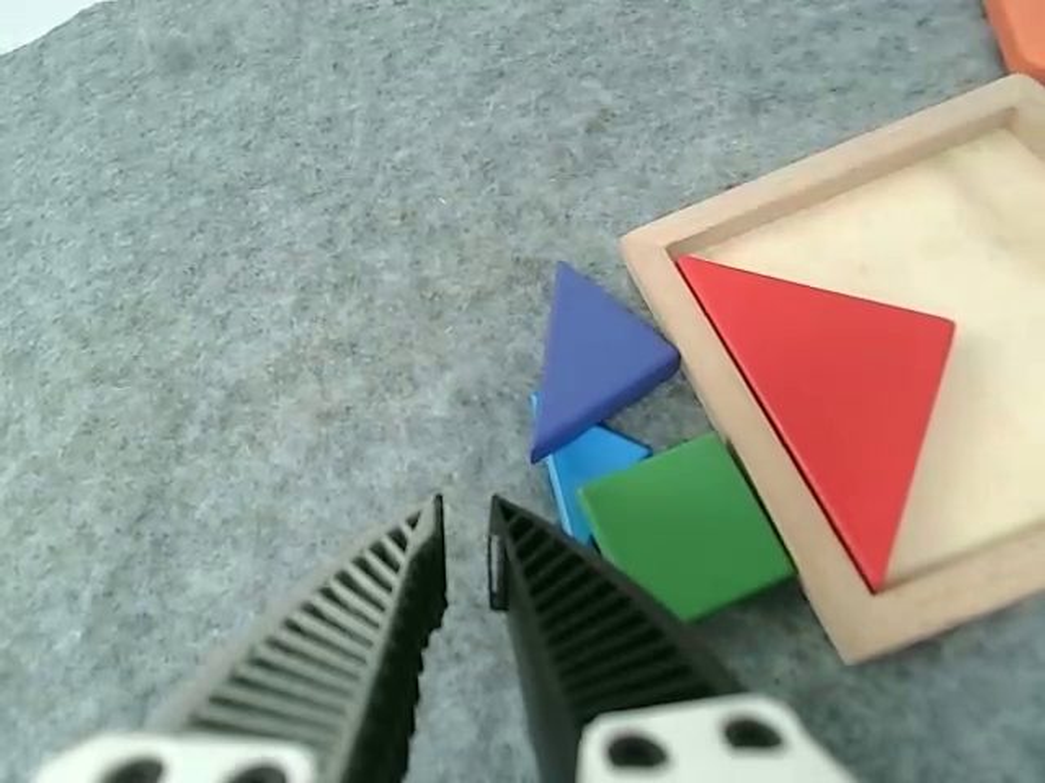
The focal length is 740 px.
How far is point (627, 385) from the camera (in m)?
0.185
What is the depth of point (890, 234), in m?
0.199
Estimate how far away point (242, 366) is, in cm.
23.0
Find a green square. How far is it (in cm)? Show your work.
Pixel: (686, 526)
Edges: (651, 456), (717, 607)
Span in pixels = sqrt((717 - 651)^2 + (607 - 456)^2) = 165 px
Actual span: about 3.6 cm
Distance = focal length * actual span / span in pixels = 740 * 3.6 / 165 = 16.1 cm
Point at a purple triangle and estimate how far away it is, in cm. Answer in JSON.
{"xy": [596, 353], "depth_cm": 19.2}
